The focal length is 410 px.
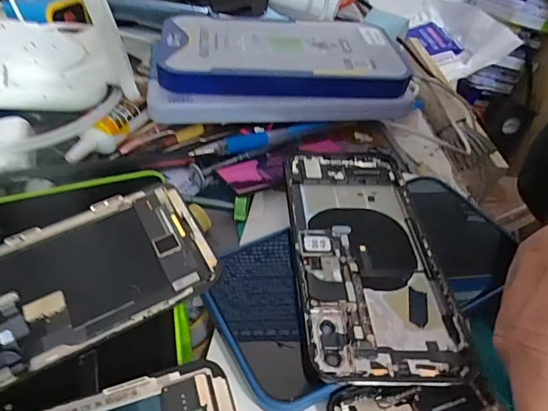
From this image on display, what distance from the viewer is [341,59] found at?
301 millimetres

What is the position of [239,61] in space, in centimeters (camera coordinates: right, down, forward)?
(-2.4, -9.9, 28.3)

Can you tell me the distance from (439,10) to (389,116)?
807mm

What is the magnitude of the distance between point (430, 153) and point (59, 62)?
278mm

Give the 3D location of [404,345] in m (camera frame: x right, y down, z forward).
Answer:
(0.055, 0.060, 0.185)

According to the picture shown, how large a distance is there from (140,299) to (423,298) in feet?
0.429

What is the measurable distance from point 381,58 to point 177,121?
0.155 meters

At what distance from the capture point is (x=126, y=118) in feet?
0.932

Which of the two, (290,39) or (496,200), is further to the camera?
(496,200)

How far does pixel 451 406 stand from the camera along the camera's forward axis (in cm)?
17.7

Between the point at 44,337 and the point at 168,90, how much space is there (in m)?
0.182

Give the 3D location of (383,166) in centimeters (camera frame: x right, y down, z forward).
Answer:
(6.7, -2.4, 26.5)

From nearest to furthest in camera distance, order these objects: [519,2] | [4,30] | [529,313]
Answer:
1. [529,313]
2. [4,30]
3. [519,2]

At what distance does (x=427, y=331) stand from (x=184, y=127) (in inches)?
7.80

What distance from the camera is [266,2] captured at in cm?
40.2

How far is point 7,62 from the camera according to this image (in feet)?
0.826

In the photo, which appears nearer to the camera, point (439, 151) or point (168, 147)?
point (168, 147)

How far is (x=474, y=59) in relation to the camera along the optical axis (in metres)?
0.856

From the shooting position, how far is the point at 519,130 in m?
0.947

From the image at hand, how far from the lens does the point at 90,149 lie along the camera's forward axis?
0.272 m

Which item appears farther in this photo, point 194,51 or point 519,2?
point 519,2

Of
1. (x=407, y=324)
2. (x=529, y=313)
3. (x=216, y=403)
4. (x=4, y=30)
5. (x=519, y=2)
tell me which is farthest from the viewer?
(x=519, y=2)

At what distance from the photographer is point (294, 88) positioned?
0.284 meters
